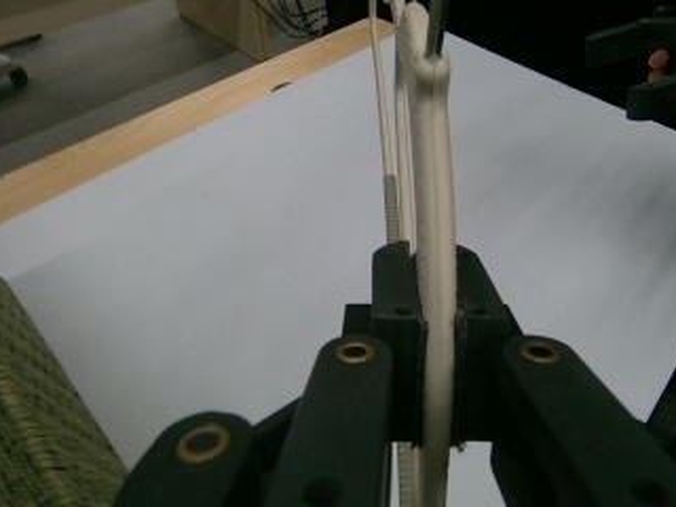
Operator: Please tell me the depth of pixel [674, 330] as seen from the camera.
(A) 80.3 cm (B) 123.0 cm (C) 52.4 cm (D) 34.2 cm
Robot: D
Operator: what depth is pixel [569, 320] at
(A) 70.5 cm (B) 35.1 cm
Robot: B
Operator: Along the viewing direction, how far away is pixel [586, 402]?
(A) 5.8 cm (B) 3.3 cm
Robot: A
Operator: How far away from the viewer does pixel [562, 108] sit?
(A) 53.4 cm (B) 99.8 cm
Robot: A
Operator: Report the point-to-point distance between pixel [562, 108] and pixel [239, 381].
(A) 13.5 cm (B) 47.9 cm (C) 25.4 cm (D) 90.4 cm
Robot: B
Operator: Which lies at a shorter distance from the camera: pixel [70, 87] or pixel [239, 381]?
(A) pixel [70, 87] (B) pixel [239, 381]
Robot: B
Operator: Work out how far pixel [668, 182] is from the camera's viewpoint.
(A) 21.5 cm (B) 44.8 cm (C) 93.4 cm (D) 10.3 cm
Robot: B
